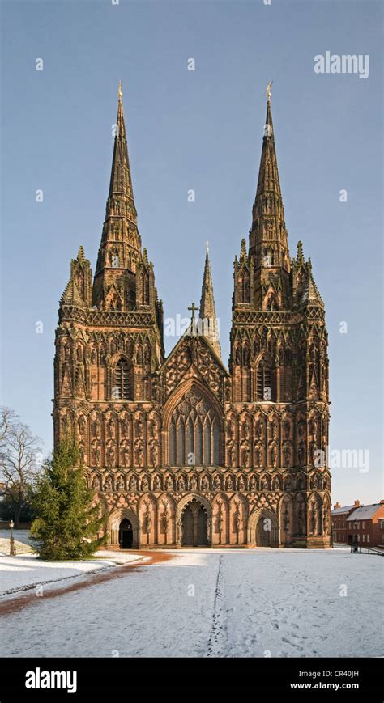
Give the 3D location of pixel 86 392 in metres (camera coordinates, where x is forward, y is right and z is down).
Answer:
(55.69, -8.42, 3.29)

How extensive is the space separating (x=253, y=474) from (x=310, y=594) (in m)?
33.7

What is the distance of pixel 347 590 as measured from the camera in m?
22.9

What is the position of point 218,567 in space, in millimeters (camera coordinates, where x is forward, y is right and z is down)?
(33188, 1249, 10263)

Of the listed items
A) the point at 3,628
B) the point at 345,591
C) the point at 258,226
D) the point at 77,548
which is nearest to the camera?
the point at 3,628

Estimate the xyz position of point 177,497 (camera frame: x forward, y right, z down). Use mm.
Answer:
(54688, -1172, 11401)

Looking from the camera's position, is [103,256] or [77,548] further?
[103,256]

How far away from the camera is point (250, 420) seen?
56250 millimetres

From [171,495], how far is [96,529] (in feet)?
52.7

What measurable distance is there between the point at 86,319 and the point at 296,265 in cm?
1839

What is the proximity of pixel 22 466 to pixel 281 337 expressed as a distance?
30429 millimetres

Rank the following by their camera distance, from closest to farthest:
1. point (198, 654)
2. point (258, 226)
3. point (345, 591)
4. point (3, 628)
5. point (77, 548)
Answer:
point (198, 654)
point (3, 628)
point (345, 591)
point (77, 548)
point (258, 226)

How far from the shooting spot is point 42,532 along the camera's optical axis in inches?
1465

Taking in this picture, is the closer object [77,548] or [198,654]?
[198,654]

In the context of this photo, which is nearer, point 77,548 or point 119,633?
point 119,633

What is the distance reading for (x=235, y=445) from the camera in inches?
2195

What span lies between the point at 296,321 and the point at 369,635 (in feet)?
147

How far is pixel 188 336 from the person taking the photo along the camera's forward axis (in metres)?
58.0

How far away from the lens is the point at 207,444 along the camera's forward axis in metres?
56.2

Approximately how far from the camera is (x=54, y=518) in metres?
37.0

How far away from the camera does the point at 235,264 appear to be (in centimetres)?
6047

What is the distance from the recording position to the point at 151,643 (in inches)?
540

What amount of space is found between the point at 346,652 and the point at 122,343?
4573 centimetres
